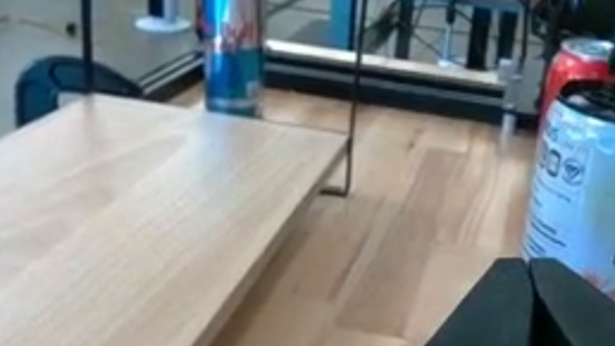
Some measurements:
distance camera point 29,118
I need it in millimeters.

687

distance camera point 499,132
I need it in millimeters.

731

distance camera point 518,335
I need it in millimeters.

77

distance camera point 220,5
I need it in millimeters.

678

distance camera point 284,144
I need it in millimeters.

541

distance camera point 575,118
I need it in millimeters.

303

